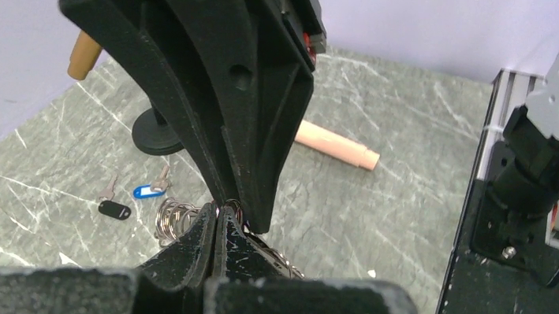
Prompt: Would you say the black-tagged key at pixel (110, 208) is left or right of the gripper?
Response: Left

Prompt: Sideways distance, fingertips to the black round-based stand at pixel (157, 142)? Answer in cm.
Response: 11.9 cm left

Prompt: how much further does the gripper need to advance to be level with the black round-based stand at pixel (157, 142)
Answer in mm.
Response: 299 mm

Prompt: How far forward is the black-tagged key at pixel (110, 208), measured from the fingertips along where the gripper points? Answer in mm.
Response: 182 mm

